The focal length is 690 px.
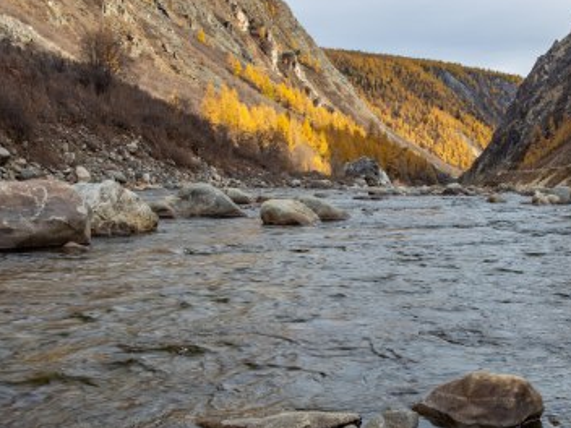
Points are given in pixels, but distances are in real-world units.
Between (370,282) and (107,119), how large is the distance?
30684 mm

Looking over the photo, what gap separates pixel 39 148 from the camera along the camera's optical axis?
30.2 meters

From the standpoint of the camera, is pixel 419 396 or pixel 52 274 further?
pixel 52 274

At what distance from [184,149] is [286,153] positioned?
25.5 m

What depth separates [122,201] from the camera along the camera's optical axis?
1625cm

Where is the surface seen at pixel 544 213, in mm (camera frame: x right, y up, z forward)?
(10257, 52, 26120)

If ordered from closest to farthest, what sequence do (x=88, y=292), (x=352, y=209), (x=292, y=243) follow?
(x=88, y=292)
(x=292, y=243)
(x=352, y=209)

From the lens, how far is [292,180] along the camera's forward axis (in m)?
57.8

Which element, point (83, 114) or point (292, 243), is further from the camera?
point (83, 114)

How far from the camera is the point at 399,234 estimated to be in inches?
707

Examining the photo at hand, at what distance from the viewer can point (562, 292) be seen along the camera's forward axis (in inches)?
373

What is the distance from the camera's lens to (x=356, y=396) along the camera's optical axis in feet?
17.3

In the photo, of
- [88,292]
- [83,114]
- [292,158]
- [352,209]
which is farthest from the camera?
[292,158]

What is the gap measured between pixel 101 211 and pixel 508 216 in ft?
49.0

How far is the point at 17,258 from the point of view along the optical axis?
12.1 meters

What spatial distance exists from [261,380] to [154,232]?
1135cm

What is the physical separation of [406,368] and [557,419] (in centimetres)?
161

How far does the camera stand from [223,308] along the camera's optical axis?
8.47 metres

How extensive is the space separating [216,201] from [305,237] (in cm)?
583

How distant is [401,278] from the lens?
10.9 m

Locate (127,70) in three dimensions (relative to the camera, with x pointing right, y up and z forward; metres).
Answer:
(-13.83, 12.72, 65.99)

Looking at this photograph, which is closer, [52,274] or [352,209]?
[52,274]

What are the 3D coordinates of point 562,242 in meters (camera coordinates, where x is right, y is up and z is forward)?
(6.75, -0.68, 15.98)
